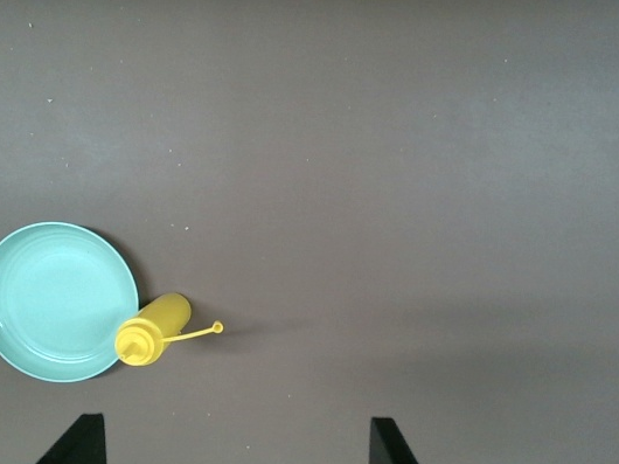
**Question:** Lateral shift needed to align the end effector with the yellow squeeze bottle near x=147, y=333? (in centimetres)
**Answer:** 10.2 cm left.

**Question:** Tell me whether the jaws would still fall short of the yellow squeeze bottle near x=147, y=333 once pushed 10 cm along their axis.
**Answer:** Yep.

